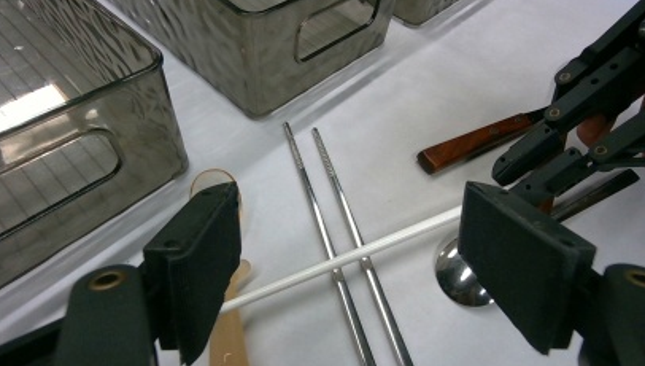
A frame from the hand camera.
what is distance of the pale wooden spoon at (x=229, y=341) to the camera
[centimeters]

14.7 cm

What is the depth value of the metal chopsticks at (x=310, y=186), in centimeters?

20.7 cm

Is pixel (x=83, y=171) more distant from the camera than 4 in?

yes

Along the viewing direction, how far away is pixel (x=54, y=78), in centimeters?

23.3 cm

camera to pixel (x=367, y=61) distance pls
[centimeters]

28.5 cm

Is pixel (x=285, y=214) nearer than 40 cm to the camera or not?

yes

